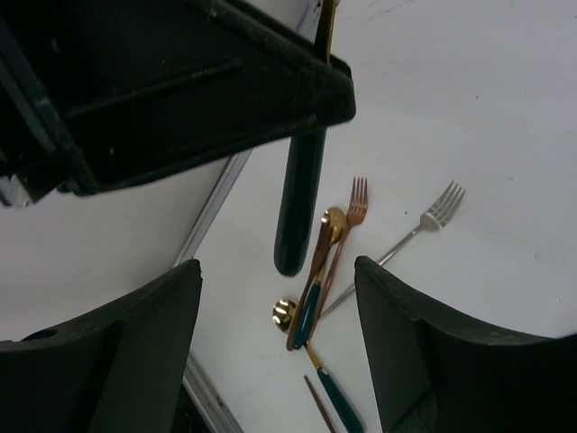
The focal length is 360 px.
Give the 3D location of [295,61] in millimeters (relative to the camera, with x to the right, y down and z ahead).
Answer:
(1, -43, 98)

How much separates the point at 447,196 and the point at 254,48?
340 millimetres

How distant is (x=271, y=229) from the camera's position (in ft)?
1.77

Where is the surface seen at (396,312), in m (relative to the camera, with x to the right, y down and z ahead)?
(0.026, 0.023, 0.088)

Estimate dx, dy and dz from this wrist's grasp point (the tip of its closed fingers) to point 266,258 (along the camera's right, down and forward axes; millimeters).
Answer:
(-30, 39, 378)

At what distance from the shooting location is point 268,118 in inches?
4.13

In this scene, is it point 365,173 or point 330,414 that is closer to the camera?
point 330,414

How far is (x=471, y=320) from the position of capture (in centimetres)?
8.1

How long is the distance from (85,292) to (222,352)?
335 mm

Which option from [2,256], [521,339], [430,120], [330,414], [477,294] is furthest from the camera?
[2,256]

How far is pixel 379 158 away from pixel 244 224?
24.3 centimetres

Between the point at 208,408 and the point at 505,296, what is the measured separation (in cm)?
41.3

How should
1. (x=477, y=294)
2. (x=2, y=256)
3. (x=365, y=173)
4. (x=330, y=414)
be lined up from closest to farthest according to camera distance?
1. (x=477, y=294)
2. (x=330, y=414)
3. (x=365, y=173)
4. (x=2, y=256)

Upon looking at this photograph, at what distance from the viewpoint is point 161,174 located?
0.349 ft

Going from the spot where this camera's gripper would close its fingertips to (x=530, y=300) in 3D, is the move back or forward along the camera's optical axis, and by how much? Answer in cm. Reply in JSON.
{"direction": "forward", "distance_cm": 15.9}

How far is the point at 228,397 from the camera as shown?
491mm

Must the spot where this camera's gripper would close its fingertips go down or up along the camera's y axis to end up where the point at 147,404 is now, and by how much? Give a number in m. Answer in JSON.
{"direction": "down", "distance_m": 0.029}

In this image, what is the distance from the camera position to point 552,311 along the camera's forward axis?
0.972 ft

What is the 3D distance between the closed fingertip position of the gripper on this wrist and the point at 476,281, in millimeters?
268

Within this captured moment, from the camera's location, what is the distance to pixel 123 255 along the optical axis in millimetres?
700

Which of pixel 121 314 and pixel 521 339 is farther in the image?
pixel 121 314

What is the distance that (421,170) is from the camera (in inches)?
16.27

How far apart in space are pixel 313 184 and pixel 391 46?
46.5 cm

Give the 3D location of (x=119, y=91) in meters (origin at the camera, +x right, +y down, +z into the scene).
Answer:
(-0.047, -0.035, 0.097)

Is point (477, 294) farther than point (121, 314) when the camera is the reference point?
Yes

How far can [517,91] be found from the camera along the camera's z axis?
0.37 meters

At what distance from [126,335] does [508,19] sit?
0.50 m
